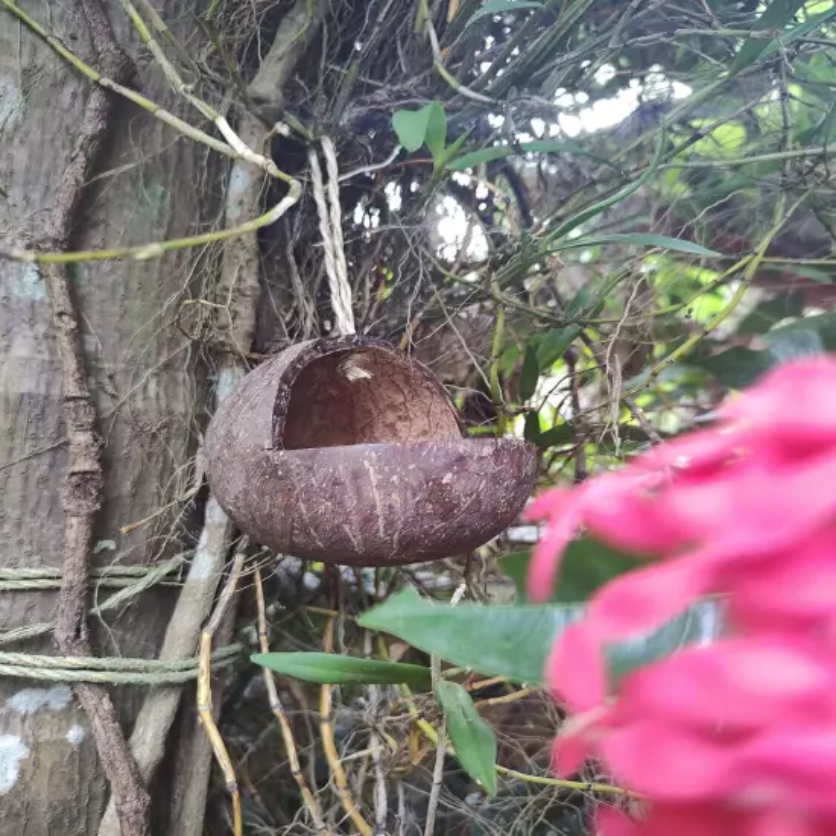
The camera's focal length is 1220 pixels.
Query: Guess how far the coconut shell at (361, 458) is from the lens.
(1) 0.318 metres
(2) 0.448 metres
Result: (2) 0.448 metres
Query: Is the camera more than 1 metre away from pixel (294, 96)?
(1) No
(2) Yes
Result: (1) No
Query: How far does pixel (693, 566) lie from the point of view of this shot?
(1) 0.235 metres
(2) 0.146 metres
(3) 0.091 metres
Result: (1) 0.235 metres
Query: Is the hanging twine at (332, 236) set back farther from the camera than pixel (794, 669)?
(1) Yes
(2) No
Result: (1) Yes
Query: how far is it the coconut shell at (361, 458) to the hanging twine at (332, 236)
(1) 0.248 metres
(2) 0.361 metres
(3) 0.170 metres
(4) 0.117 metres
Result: (3) 0.170 metres
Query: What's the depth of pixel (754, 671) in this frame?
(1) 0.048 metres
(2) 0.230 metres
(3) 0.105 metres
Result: (2) 0.230 metres
